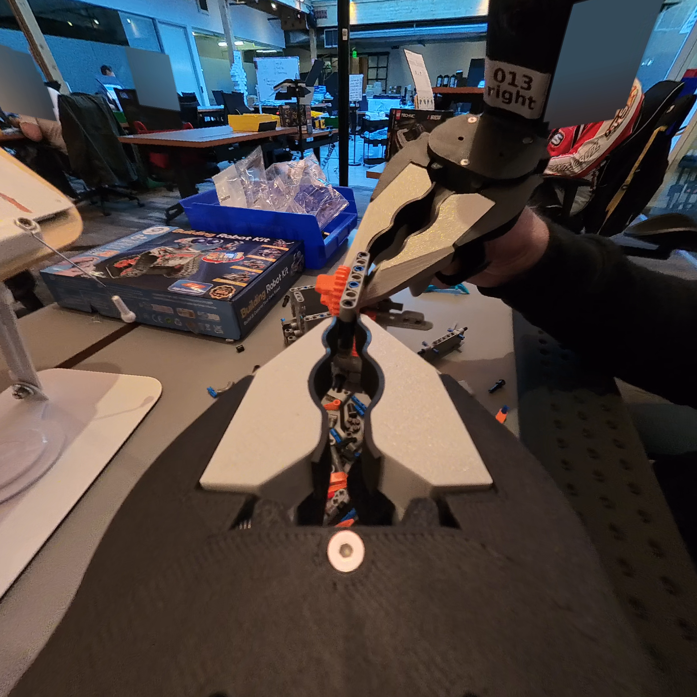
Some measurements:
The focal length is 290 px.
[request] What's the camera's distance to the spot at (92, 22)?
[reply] Around 479.7 centimeters.
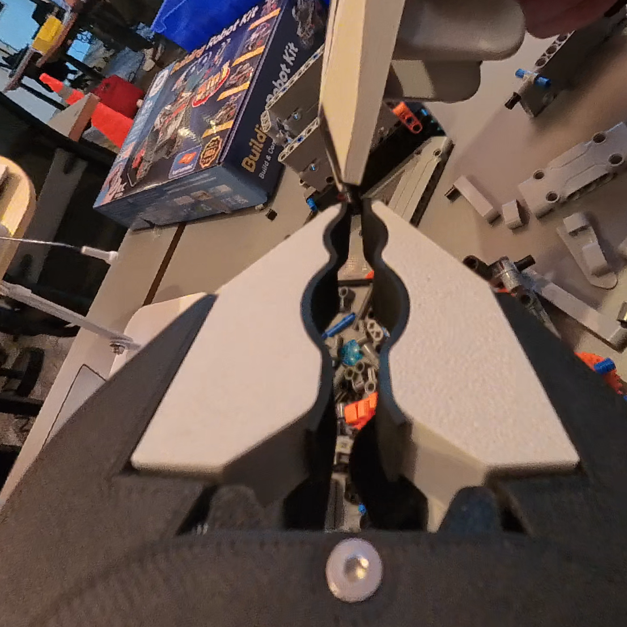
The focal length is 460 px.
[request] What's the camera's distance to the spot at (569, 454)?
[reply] Around 6.5 centimeters.
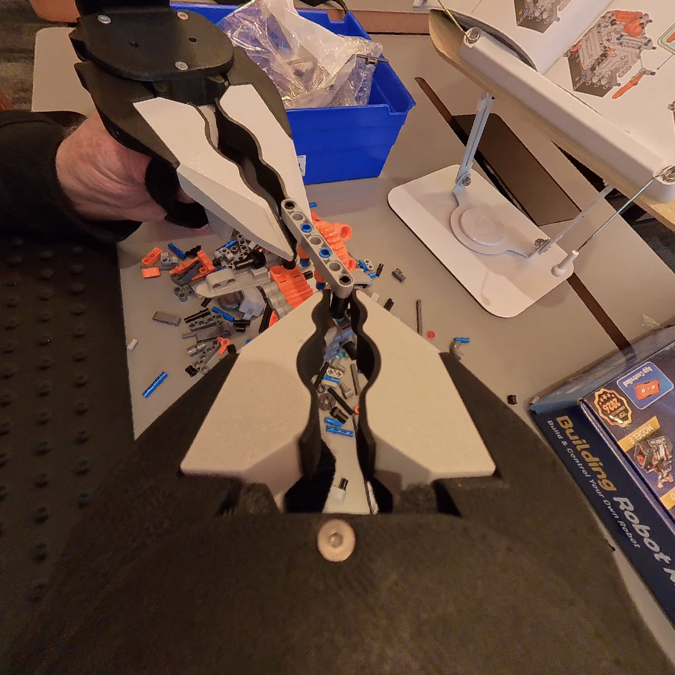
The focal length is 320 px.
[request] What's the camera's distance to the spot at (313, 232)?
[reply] Around 14.0 centimeters.
